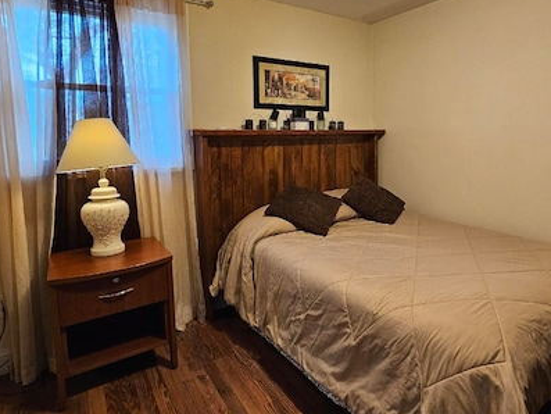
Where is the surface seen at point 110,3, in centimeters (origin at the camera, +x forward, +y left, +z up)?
(224, 95, 121)

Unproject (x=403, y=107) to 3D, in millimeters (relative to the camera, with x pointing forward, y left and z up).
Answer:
(3004, -1141, 884)

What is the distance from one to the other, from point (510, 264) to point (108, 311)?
2.03 meters

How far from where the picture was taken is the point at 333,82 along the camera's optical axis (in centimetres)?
314

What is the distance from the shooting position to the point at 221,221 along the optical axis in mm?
2767

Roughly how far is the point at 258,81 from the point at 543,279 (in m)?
2.29

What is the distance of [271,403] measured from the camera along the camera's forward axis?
196cm

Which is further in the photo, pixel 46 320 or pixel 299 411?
pixel 46 320

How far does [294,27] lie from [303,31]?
0.27 feet

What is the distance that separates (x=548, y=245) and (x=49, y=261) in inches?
110

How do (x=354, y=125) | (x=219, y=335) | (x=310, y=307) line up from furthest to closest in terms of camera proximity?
(x=354, y=125) > (x=219, y=335) > (x=310, y=307)

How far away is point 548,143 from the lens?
1.98 metres

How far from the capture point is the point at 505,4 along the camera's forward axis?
6.80ft

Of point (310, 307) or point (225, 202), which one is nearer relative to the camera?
point (310, 307)

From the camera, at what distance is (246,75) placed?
2.78m

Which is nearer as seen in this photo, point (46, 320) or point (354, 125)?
point (46, 320)

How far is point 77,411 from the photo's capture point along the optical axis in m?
2.06

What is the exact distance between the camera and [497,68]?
219 centimetres

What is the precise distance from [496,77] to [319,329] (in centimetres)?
201

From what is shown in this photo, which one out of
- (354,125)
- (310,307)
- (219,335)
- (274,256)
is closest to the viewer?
(310,307)

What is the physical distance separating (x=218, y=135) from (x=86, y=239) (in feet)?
3.28

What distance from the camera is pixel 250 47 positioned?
109 inches

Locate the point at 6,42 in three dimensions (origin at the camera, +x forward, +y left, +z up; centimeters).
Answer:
(207, 135, 86)
